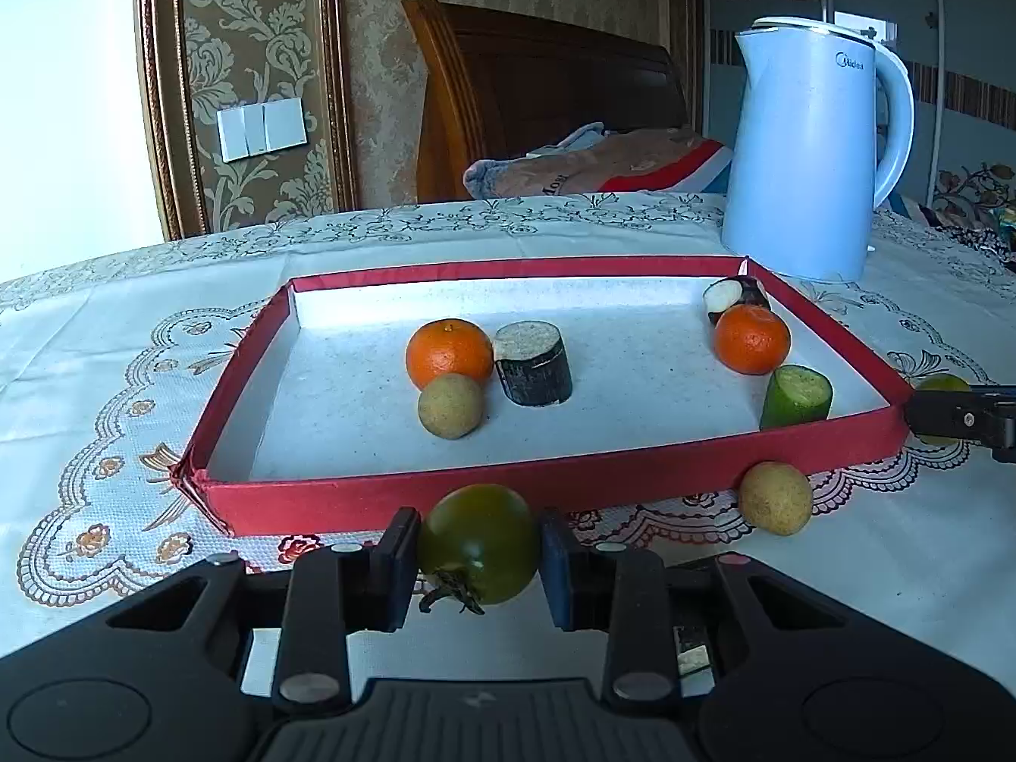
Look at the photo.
[request] Sorting the image centre and the cucumber stub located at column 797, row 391 by x descending, which comes first, the centre or the object?
[reply] the object
[request] A rope from the camera is just long enough to reach the cucumber stub. Would it reach the green tomato located at column 481, row 535 too?
[reply] yes
[request] Would the green tomato located at column 481, row 535 need a longer hook than the small tan fruit located at column 452, row 402 to pull it in to the camera?
[reply] no
[request] If the robot must leave behind whichever item appears nearer the top of the photo, which of the cucumber stub or the green tomato located at column 481, row 535 does it take?
[reply] the green tomato
[request] If the camera turned away from the cucumber stub by mistake, from which edge of the view would the cucumber stub leave, left or right?
[reply] right
